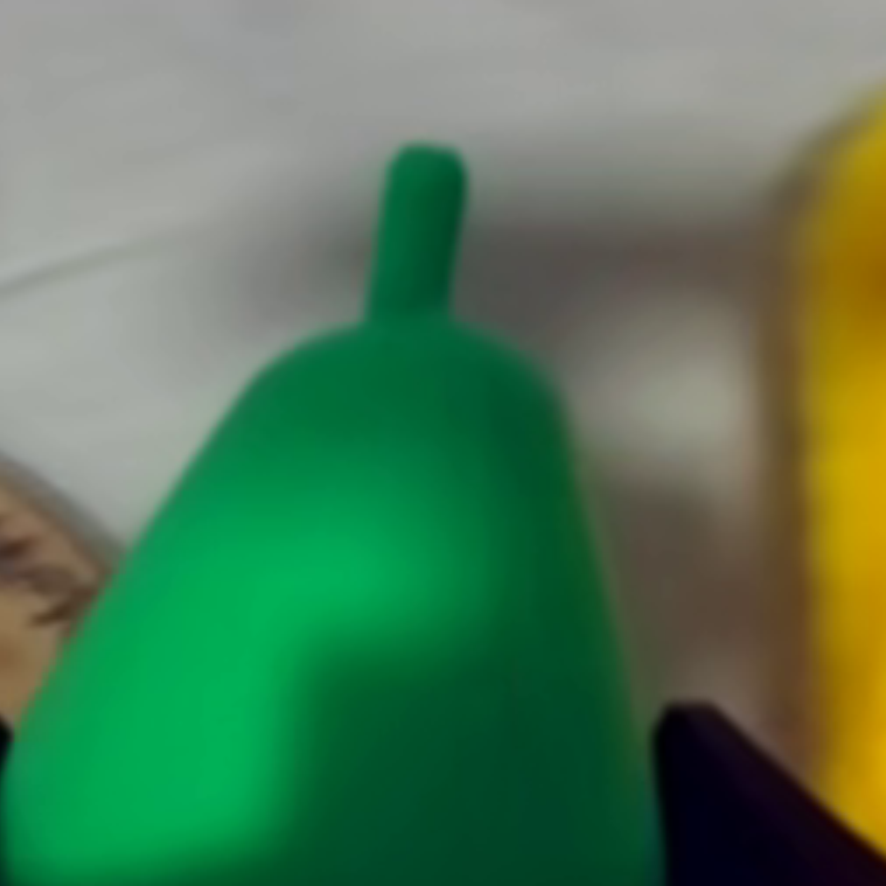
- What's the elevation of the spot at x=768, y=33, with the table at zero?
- 0.0 inches.
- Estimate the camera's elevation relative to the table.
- 14.0 inches.
